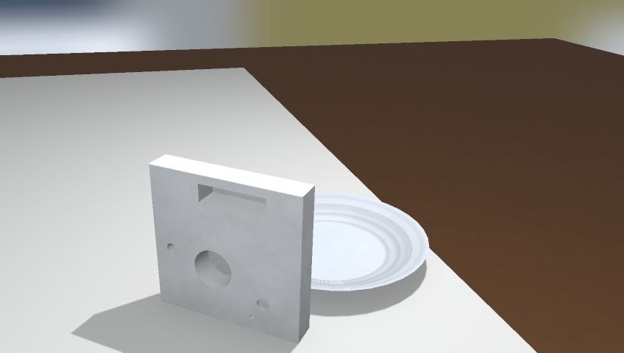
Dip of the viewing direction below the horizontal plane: 24 deg
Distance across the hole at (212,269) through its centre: 0.037 m
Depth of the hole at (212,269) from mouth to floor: 0.023 m
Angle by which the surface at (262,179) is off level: 0 deg
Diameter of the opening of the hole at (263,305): 0.012 m
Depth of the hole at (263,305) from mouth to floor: 0.003 m
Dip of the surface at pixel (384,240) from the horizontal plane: 20 deg
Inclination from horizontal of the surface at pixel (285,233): 90 deg
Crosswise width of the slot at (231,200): 0.017 m
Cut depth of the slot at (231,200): 0.022 m
